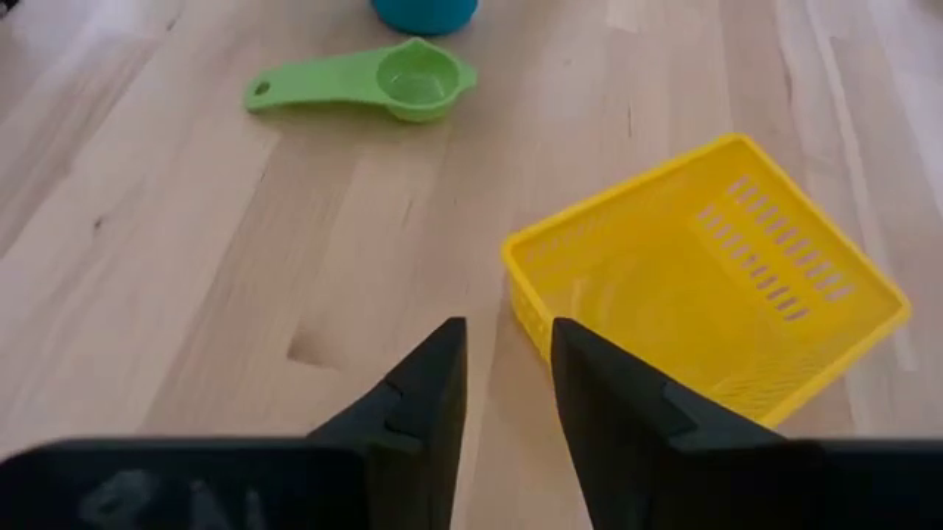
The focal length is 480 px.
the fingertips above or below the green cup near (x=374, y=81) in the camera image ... Below
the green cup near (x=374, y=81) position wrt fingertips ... 65 mm left; 58 mm up; 194 mm forward
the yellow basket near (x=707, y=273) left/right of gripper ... Right
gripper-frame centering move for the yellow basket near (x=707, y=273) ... 120 mm right; 40 mm down
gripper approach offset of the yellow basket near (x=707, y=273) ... 147 mm
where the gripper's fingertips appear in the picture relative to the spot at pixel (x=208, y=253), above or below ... Below
